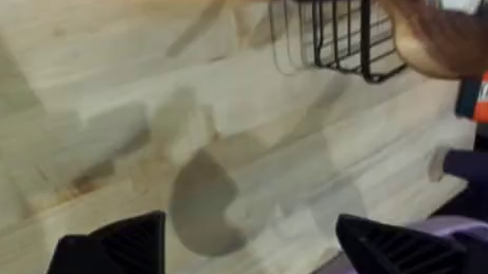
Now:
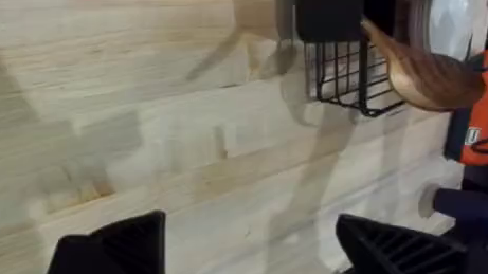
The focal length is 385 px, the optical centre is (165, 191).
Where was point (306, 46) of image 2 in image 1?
[301, 5]
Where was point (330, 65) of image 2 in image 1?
[329, 26]
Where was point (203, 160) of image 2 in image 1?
[193, 143]
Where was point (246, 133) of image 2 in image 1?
[238, 110]
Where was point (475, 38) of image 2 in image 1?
out of view
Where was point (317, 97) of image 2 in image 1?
[315, 64]
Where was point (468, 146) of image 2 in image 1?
[481, 102]
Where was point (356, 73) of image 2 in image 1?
[357, 34]
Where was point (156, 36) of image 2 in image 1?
[128, 10]
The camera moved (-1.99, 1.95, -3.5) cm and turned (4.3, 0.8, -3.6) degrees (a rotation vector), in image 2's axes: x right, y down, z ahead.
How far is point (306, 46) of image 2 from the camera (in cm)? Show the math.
Same point in image 1: (301, 5)
Lens distortion: small
Corrected for the turn = (301, 5) rotated by (-4.3, -0.8, 3.6) degrees = (301, 49)
Parallax in x = 301 - 306 = -5 px, too small to triangulate
Depth by eye ≈ 53.2 cm
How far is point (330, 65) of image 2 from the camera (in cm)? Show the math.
Same point in image 1: (329, 26)
Lens distortion: small
Corrected for the turn = (329, 26) rotated by (-4.3, -0.8, 3.6) degrees = (327, 70)
Parallax in y = 70 - 65 = 5 px, too small to triangulate
Depth by eye ≈ 56.9 cm
